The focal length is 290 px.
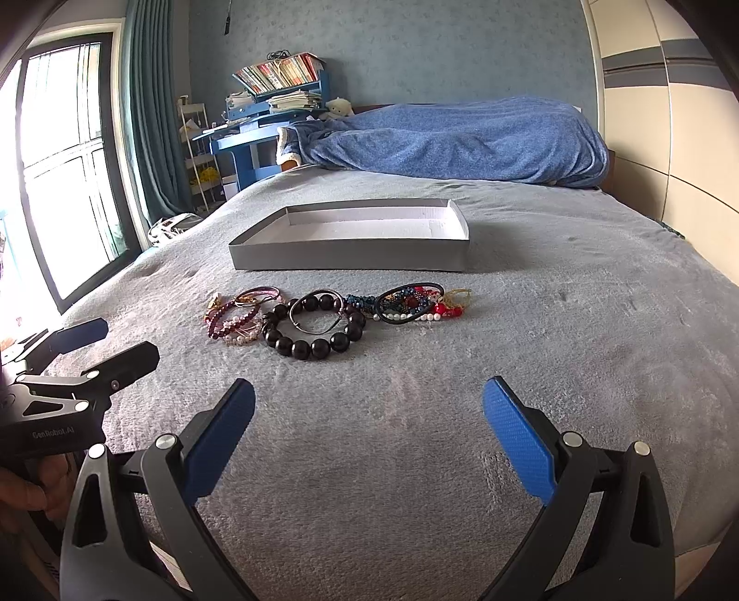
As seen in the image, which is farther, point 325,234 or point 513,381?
point 325,234

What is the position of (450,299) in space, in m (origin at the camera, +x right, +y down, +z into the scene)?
(0.076, -0.004, 0.250)

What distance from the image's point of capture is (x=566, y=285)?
0.849 ft

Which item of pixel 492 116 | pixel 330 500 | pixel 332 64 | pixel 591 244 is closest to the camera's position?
pixel 330 500

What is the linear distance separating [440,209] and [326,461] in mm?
411

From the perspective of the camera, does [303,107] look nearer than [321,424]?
No

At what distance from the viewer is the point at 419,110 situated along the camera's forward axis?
3.581 ft

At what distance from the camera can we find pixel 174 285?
339 mm

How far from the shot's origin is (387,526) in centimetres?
9.8

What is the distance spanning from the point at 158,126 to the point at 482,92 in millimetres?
2208

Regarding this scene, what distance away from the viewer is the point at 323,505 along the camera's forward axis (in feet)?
0.355

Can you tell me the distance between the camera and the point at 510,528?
86 millimetres

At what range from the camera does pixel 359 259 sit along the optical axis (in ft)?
1.008

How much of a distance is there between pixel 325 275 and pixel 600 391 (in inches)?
11.18

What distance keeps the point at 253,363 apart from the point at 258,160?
7.265 ft

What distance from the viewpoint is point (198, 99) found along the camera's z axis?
160.8cm

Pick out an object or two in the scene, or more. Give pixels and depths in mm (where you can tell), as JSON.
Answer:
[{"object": "window", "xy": [59, 175]}, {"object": "shallow grey box", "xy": [350, 256], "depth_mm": 306}, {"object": "black bead bracelet", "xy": [314, 330]}]

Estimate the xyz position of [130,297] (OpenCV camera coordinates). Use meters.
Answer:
(-0.342, -0.009, 0.310)
